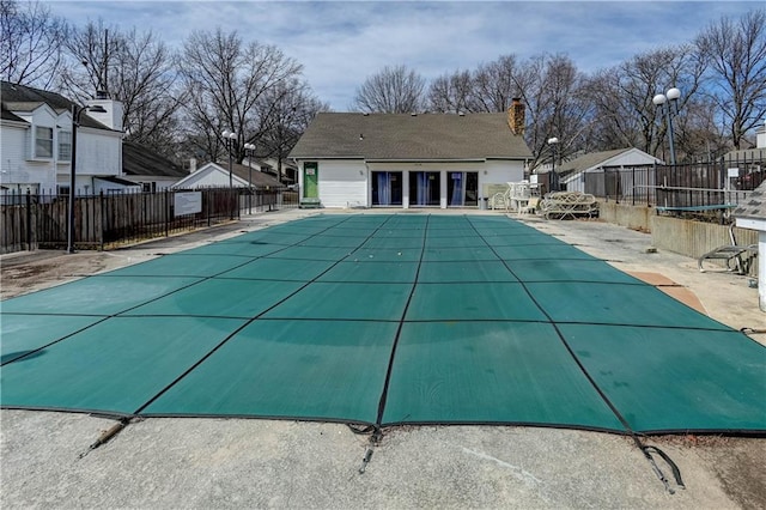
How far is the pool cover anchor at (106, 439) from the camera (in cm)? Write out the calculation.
Opposite edges: (79, 459), (127, 417)
Actual span: about 43.3 cm
Span in the image = sqrt((127 - 79)^2 + (459 - 417)^2) = 64 px
Focal length: about 500 px
Distance from the camera = focal length * actual span / span in the image = 500 * 43.3 / 64 = 338.3 cm
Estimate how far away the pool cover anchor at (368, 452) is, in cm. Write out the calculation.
Opposite edges: (354, 425), (363, 473)
Actual span: about 32.2 cm
Span in the image = sqrt((363 - 354)^2 + (473 - 425)^2) = 49 px
Distance from the camera = focal length * actual span / span in the image = 500 * 32.2 / 49 = 328.6 cm
